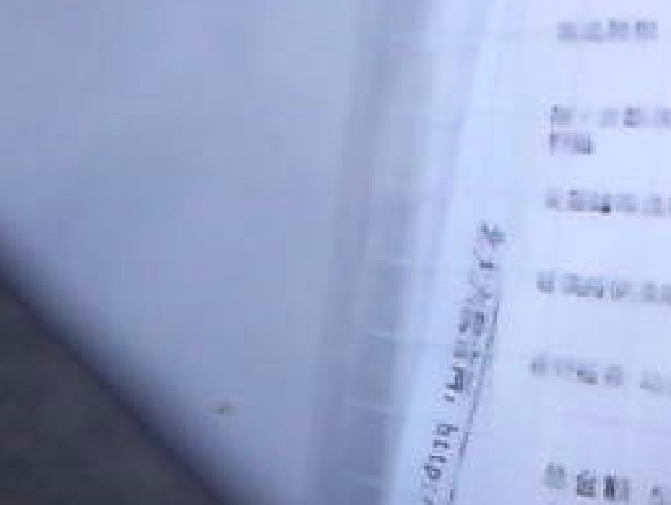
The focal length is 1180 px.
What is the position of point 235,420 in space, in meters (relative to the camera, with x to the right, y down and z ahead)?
(-0.015, 0.025, 0.175)

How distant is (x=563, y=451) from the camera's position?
0.150 meters

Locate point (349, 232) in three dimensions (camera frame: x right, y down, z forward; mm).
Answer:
(2, -3, 169)

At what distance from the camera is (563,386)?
0.151 metres

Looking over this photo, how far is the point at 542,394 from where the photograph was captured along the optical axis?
0.498 ft

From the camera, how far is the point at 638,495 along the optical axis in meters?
0.147

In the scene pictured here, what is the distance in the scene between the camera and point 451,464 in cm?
15.7

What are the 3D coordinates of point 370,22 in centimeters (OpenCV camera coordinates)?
(0.5, -3.3, 16.9)

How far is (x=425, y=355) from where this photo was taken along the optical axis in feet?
0.526

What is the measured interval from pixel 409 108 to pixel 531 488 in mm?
52

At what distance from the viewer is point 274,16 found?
6.91 inches

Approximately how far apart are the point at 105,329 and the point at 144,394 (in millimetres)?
12

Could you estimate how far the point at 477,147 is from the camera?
0.157 meters

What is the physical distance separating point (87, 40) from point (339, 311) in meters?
0.063

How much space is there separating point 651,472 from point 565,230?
0.099 ft

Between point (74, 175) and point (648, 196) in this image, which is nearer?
point (648, 196)

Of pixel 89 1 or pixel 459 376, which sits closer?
pixel 459 376

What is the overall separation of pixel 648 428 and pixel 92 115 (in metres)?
0.096

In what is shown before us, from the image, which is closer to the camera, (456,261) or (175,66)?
(456,261)

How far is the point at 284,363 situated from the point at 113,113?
50mm

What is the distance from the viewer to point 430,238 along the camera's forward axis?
160mm
